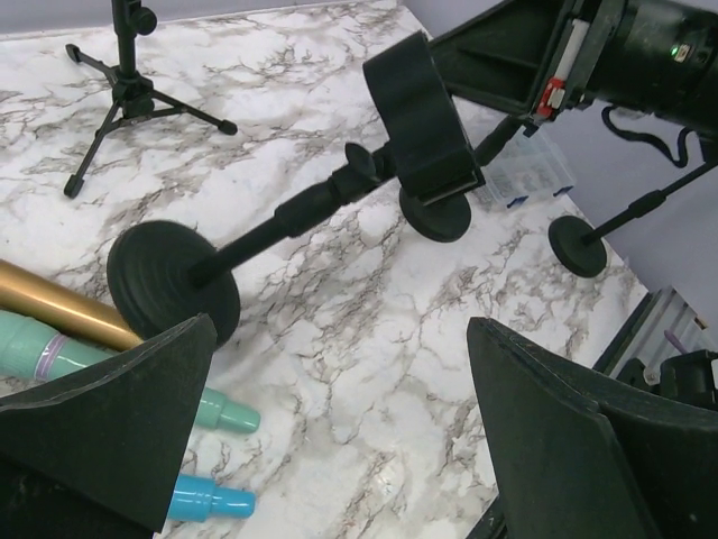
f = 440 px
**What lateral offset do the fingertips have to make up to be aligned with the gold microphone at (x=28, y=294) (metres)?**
0.253 m to the left

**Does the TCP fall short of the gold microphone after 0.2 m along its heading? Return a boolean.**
false

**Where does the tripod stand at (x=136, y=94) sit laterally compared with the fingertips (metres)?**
0.219 m to the left

